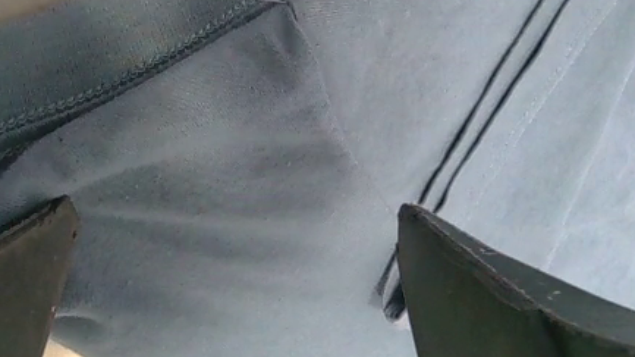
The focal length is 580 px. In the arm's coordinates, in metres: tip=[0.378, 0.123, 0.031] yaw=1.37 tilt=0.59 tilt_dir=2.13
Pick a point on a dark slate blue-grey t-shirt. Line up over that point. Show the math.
Dark slate blue-grey t-shirt: pixel (452, 3)
Going straight down, the gripper lands at: (206, 182)
Offset right in the image ≈ 0.081 m
Offset up in the image ≈ 0.043 m
Image right, in the arm's axes = (cos(yaw), sin(yaw)) = (cos(1.37), sin(1.37)) = (0.199, 0.980)
Image up, in the arm's axes = (-sin(yaw), cos(yaw)) = (-0.980, 0.199)
Move = offset right × image right + offset up × image up = 0.081 × (0.199, 0.980) + 0.043 × (-0.980, 0.199) = (-0.026, 0.088) m
Goal = tip + move = (0.378, 0.123) + (-0.026, 0.088) = (0.352, 0.211) m
Distance to move = √((-0.026)² + 0.088²) = 0.092 m
Lined up before moving (within 0.02 m)? 0.092 ≥ 0.02, so no
